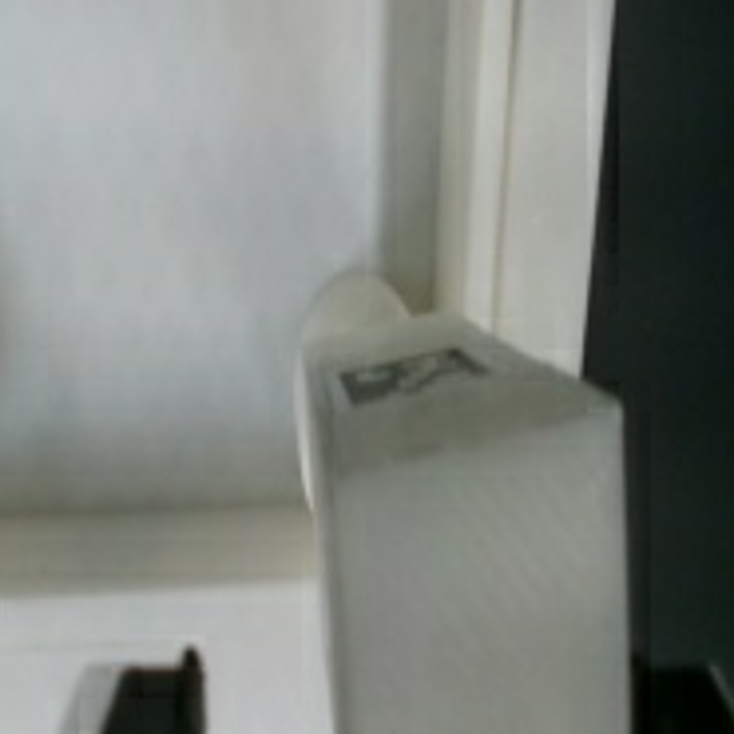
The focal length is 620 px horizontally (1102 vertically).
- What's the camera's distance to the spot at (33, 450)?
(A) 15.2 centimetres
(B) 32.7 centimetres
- A
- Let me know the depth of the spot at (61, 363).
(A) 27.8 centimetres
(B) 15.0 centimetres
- B
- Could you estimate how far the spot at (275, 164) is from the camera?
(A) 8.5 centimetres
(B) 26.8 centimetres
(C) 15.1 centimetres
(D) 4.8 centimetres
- C
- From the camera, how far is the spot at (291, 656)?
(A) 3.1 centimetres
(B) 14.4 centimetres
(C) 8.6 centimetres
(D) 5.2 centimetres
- B
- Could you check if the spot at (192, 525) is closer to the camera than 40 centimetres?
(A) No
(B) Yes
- B
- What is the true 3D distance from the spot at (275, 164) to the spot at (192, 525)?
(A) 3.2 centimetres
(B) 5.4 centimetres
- B
